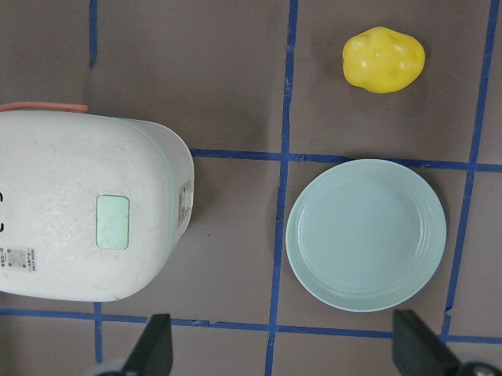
- width of the green button @ <112, 211>?
- ~26 mm
- Need to know how long the green button @ <112, 211> is before moving on.
- ~44 mm
- Please tell me the depth of the green button @ <112, 211> as seen from the camera.
- ~292 mm
